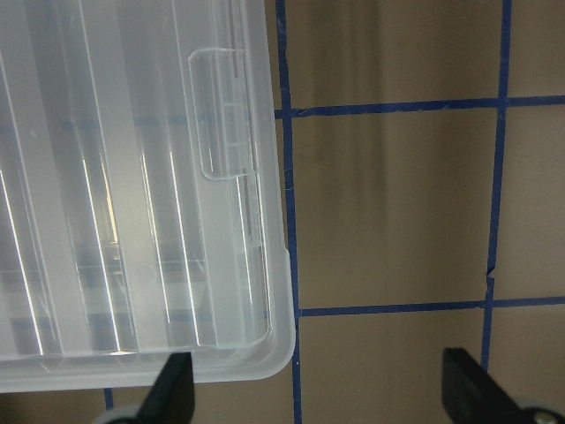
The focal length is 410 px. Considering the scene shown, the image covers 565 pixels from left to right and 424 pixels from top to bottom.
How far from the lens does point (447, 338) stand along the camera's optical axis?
1.696ft

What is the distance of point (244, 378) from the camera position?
0.313 metres

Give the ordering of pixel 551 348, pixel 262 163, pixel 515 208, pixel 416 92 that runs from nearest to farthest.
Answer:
pixel 262 163
pixel 416 92
pixel 515 208
pixel 551 348

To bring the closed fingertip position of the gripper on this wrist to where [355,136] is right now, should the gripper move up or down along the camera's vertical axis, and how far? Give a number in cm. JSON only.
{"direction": "up", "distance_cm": 14.2}

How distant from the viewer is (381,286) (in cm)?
50.1

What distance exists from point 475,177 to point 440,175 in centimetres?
4.1

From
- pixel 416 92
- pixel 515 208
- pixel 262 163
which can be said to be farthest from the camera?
pixel 515 208

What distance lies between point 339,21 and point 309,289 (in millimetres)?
304

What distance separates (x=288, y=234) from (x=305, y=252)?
1.20 inches

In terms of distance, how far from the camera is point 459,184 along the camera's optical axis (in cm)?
47.2

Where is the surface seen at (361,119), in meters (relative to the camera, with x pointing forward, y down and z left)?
(0.456, -0.102, -0.085)

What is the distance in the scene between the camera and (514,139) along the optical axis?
460 mm

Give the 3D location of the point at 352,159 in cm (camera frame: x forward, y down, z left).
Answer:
(46.5, -6.0, -7.7)

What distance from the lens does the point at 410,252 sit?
491 millimetres

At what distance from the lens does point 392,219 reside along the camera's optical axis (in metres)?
0.481

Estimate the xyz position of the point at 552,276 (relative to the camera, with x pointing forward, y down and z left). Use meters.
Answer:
(0.497, 0.078, -0.326)

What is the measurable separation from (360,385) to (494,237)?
25.1 cm

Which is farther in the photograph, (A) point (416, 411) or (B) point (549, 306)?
(A) point (416, 411)

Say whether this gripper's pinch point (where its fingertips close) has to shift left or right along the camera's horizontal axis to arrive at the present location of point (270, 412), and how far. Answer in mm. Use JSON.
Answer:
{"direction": "left", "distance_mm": 30}

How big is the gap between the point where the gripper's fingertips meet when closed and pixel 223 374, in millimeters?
178

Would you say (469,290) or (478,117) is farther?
(469,290)

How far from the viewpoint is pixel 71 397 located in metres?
0.534

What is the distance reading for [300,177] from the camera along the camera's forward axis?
47.0cm

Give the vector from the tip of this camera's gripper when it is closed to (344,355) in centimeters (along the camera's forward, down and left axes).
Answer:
(36.2, 12.5, -6.5)

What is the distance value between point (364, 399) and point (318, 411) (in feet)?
0.204

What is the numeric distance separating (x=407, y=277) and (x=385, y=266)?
1.23 inches

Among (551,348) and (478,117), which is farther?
(551,348)
